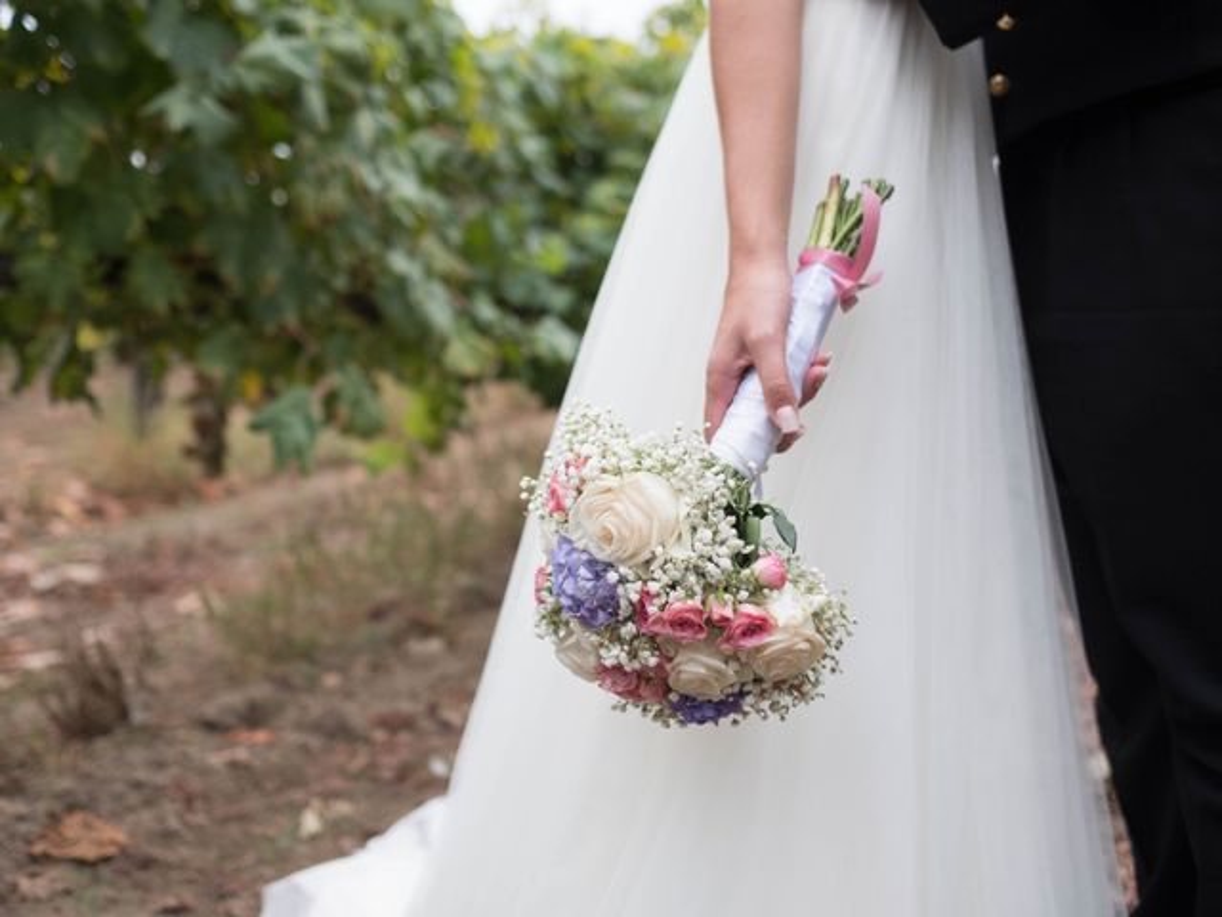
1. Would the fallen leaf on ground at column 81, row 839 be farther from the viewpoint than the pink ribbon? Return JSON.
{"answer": true}
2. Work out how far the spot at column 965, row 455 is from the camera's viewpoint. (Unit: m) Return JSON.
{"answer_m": 1.72}
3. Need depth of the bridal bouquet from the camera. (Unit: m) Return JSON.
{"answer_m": 1.47}
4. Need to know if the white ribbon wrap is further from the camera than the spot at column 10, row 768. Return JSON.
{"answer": false}
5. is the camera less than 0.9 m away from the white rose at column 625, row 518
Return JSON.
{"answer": false}
